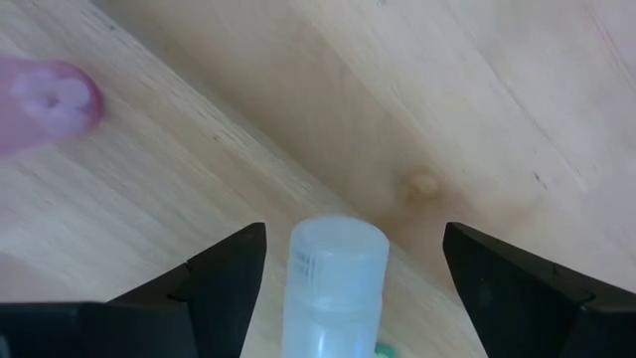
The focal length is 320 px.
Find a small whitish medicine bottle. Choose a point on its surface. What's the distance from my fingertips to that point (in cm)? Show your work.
Where the fingertips would meet: pixel (350, 238), depth ≈ 11.0 cm
Small whitish medicine bottle: pixel (339, 248), depth ≈ 9.7 cm
Forward = object depth - fingertip depth = 9.7 - 11.0 = -1.3 cm
Right of the fingertips ≈ -0.5 cm
Down from the fingertips ≈ 0.1 cm
Distance = √(forward² + right² + down²) = √((-1.3)² + (-0.5)² + 0.1²) = 1.4 cm
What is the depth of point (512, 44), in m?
0.145
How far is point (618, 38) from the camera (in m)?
0.147
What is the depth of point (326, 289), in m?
0.098
